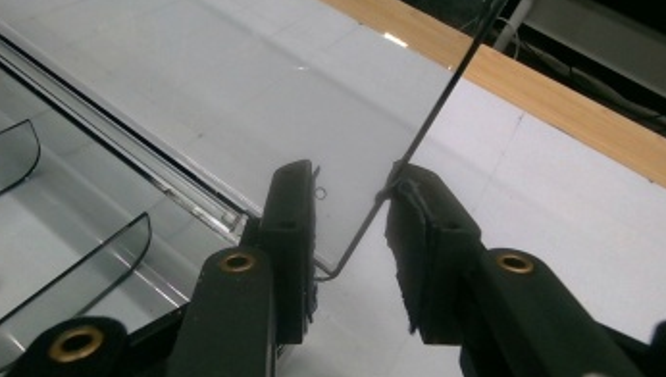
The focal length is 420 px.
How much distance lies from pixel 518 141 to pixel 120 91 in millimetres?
212

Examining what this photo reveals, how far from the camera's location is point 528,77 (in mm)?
328

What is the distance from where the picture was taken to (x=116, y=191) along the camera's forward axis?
0.511 feet

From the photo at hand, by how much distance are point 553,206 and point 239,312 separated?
198mm

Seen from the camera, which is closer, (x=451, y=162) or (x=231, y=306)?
(x=231, y=306)

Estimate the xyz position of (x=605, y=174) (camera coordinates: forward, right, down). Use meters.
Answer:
(0.241, 0.154, -0.008)

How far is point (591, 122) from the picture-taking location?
0.308 meters

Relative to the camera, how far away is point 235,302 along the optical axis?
0.204 feet

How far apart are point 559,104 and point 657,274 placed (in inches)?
5.96

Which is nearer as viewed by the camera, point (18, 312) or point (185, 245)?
point (18, 312)

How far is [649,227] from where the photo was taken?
0.221 metres

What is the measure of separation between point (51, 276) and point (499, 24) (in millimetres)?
1605

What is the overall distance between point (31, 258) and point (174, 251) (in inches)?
1.80

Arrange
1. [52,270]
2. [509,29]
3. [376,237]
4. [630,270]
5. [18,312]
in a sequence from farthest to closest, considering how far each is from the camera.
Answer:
[509,29] → [630,270] → [376,237] → [52,270] → [18,312]

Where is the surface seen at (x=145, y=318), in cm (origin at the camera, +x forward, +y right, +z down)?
(13.3, -6.1, 4.2)

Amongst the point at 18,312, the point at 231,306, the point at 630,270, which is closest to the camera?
the point at 231,306

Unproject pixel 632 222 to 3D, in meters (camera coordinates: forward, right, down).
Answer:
(0.221, 0.155, 0.017)

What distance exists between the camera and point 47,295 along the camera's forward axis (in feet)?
0.361

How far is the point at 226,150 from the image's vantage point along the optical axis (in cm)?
18.3

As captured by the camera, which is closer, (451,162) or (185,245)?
(185,245)

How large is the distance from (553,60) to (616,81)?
24.7 cm

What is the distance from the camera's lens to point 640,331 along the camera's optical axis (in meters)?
0.178

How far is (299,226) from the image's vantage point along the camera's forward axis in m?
0.077
